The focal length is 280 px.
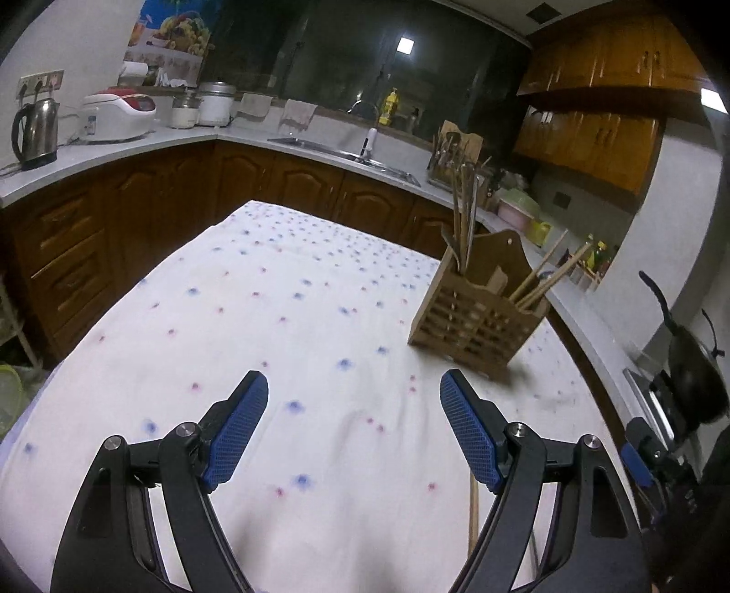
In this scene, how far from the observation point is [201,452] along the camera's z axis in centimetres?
6.3

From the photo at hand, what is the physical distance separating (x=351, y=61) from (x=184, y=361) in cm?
206.7

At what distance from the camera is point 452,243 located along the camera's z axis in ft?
0.946

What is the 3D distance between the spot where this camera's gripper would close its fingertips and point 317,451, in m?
0.121

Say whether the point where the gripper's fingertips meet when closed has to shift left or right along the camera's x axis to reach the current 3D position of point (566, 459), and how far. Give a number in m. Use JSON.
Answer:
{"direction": "right", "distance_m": 0.065}

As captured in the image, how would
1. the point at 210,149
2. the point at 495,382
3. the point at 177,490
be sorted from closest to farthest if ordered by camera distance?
the point at 177,490 < the point at 495,382 < the point at 210,149

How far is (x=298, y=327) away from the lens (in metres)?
0.321

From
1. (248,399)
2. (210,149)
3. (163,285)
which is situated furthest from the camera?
(210,149)

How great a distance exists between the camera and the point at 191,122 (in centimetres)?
111.5

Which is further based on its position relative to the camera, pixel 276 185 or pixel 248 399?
pixel 276 185

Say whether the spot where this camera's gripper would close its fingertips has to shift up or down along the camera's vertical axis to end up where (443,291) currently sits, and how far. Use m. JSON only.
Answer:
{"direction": "up", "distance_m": 0.044}

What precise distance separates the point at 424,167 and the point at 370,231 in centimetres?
67.0

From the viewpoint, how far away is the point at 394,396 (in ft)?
0.924

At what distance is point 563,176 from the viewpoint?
1.304 meters

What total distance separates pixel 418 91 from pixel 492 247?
5.860 ft

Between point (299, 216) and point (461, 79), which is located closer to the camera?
point (299, 216)

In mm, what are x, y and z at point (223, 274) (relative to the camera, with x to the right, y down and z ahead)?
(-171, -34, 350)

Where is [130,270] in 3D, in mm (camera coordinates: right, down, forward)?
(-905, -120, 886)

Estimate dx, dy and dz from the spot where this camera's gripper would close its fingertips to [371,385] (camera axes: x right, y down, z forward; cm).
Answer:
(2.1, 5.4, 15.5)

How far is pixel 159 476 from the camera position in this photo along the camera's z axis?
55 mm

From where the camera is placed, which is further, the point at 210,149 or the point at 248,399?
the point at 210,149

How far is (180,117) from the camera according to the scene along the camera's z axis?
104.1 centimetres

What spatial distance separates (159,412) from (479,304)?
0.346 metres

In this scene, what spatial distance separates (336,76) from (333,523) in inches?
84.67

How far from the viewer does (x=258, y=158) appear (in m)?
1.187

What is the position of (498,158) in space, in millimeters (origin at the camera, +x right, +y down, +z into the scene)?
(1042, -1008, 1620)

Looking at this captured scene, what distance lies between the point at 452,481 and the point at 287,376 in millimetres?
190
